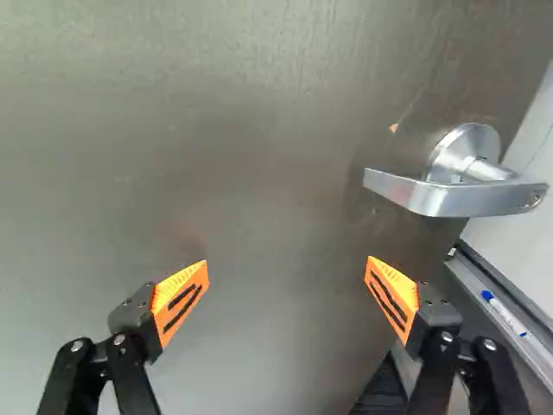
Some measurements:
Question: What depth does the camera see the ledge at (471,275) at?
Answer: approx. 573 millimeters

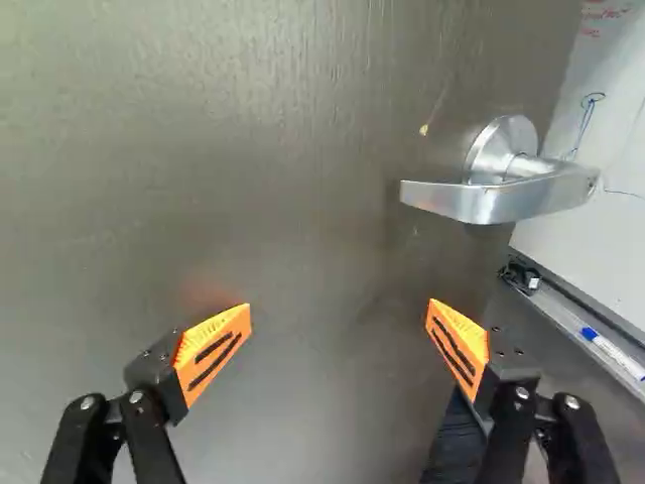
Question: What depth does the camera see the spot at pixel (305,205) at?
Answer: approx. 222 millimeters

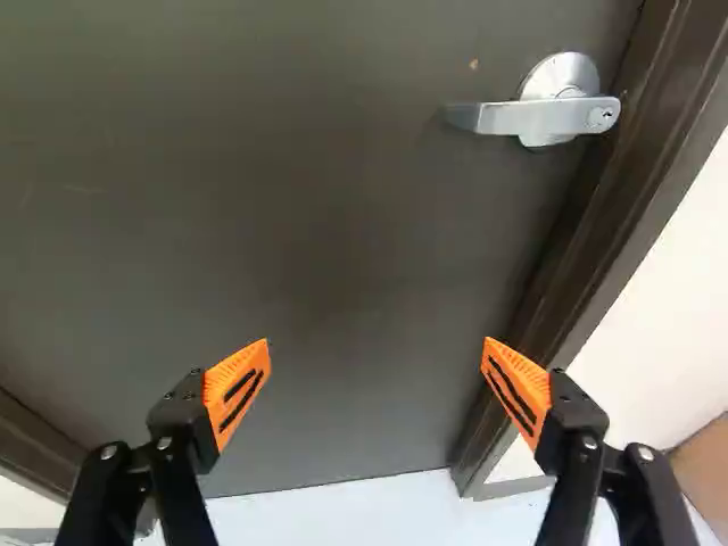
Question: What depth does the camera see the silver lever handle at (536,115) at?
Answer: approx. 218 millimeters

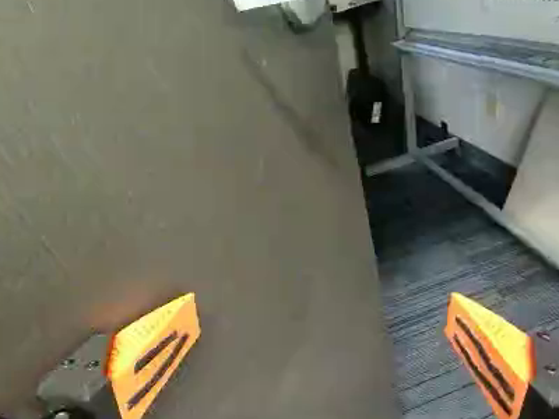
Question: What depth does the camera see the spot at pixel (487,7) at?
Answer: approx. 936 millimeters

